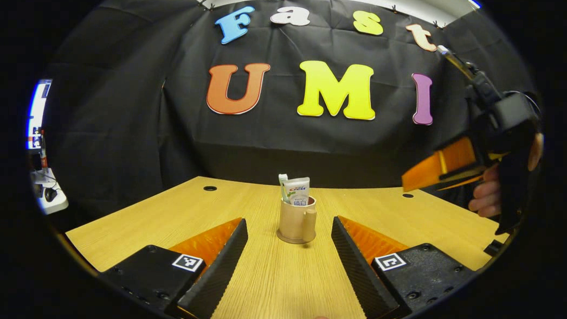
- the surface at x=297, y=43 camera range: 0.64 meters
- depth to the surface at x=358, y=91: 0.65 meters
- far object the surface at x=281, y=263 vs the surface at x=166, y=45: the surface at x=166, y=45
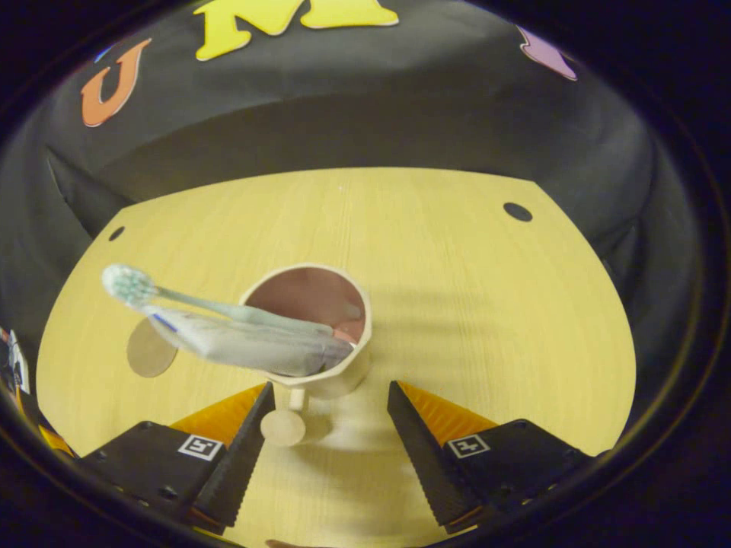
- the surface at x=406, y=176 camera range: 0.40 meters
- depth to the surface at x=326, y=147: 0.38 meters
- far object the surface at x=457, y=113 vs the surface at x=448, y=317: the surface at x=457, y=113
